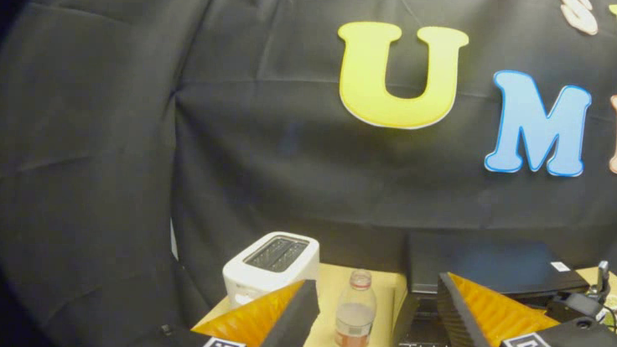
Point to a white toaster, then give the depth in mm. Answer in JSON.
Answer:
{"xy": [270, 264], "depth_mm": 459}

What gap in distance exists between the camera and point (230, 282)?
0.420 meters

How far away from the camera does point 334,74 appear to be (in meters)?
0.671

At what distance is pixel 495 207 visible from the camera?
1.961 feet

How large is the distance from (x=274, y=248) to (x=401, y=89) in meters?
0.541

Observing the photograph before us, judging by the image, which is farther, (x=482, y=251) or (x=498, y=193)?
(x=498, y=193)

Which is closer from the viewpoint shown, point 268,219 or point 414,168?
point 414,168

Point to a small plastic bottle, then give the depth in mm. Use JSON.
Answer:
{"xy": [355, 324], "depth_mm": 351}

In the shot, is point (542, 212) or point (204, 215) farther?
point (204, 215)

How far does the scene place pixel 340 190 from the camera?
28.18 inches

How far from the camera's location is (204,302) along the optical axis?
3.134ft

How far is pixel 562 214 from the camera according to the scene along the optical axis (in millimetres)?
523

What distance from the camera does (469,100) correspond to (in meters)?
0.569

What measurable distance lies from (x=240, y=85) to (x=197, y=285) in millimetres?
892

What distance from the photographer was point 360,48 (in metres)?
0.641

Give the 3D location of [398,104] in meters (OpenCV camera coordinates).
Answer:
(0.222, -0.200, 0.629)

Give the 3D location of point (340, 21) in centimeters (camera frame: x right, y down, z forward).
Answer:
(6.7, -49.3, 65.3)

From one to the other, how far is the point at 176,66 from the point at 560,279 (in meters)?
1.142

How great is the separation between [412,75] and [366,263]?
624 mm

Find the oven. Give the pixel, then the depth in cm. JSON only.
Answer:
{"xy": [489, 270], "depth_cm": 36.5}
